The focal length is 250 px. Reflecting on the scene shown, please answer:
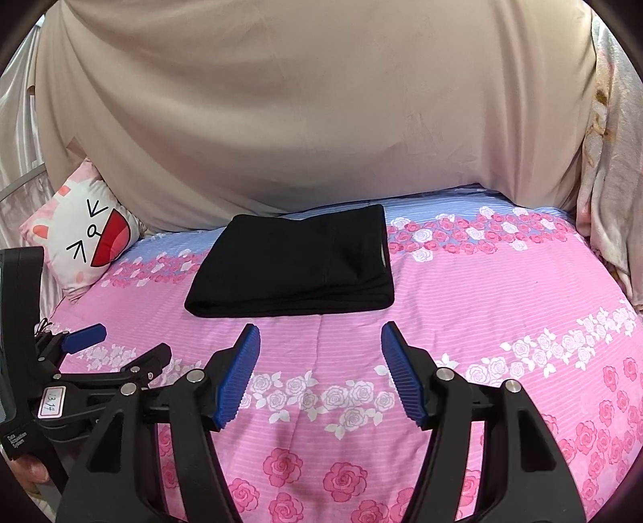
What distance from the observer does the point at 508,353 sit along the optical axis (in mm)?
192

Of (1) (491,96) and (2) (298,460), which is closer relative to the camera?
(2) (298,460)

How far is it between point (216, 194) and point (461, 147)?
511mm

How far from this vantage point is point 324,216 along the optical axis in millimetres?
425

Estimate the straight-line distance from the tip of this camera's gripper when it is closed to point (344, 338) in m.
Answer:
0.146

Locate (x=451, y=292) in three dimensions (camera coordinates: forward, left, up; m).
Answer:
(0.286, -0.164, -0.036)

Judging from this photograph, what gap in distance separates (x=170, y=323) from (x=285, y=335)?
0.202m

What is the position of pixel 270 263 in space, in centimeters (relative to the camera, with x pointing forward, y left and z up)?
(36.8, 8.0, 0.1)

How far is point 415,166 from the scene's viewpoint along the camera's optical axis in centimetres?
40.5

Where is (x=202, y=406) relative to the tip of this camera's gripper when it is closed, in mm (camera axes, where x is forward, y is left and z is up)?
(-66, 40, -10)

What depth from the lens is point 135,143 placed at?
0.404 m

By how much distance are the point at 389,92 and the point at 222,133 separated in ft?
0.963

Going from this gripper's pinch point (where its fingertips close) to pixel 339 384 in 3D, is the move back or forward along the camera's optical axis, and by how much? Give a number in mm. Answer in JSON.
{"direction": "forward", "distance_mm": 90}

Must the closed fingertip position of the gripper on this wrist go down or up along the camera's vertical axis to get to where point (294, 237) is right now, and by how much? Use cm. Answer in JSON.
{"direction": "up", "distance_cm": 8.0}

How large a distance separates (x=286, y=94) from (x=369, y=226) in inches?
9.94

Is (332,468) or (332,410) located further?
(332,410)

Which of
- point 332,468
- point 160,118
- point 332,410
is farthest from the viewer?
point 160,118

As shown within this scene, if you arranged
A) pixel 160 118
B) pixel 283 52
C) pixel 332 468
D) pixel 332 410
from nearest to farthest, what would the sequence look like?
pixel 332 468
pixel 332 410
pixel 283 52
pixel 160 118

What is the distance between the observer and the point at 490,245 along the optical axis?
1.124 feet

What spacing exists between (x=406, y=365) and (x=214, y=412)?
0.070m

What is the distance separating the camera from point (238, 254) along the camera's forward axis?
395 mm

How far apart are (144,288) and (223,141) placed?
0.348 m

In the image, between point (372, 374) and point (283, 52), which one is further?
point (283, 52)

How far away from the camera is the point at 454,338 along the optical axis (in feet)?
0.756

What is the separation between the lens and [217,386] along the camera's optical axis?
0.074 meters

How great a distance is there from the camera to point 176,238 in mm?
606

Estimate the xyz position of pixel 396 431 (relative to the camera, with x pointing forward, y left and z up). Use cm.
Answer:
(16.9, -6.2, -14.2)
